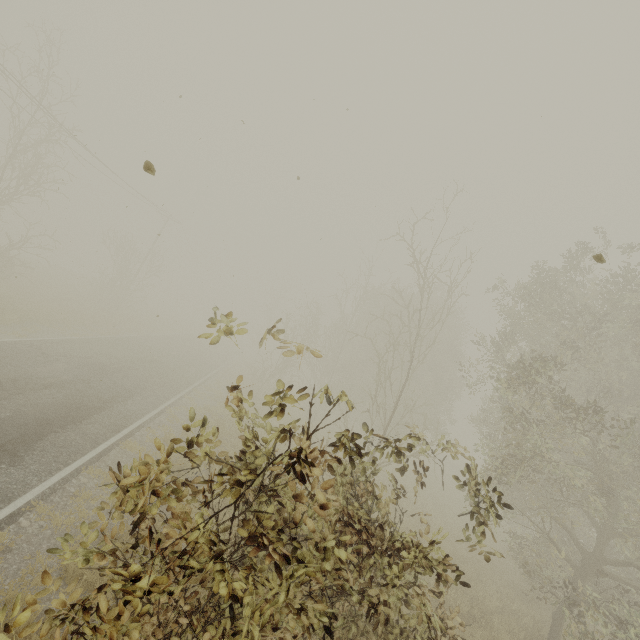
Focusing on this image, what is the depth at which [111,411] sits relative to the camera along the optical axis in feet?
41.2

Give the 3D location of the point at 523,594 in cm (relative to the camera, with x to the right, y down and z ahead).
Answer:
(934, 1260, 1469)

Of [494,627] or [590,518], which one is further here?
[590,518]

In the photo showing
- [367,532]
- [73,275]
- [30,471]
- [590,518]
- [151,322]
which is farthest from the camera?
[73,275]

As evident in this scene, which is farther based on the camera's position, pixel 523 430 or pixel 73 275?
pixel 73 275

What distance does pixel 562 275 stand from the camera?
15227mm

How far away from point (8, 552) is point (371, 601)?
7040 millimetres

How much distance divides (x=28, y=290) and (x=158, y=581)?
3052 cm

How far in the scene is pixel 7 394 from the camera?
402 inches

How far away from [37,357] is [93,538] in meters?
15.2

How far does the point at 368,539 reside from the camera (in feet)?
12.9

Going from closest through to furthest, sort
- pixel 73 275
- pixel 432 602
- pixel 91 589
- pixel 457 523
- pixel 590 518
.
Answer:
pixel 91 589
pixel 432 602
pixel 590 518
pixel 457 523
pixel 73 275

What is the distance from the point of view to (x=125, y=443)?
36.4 feet

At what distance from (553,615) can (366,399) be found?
719 inches

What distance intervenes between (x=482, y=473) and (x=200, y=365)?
22984mm

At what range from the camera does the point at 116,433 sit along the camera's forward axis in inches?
446

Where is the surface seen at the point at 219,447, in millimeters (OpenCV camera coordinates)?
(-4632, 5877, 14750)

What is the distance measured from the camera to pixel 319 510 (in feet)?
7.81

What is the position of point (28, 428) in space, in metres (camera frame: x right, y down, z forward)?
(-8.37, 3.12, 9.19)

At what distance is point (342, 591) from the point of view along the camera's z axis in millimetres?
4168

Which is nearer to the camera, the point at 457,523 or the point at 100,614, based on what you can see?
the point at 100,614

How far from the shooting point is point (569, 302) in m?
12.8
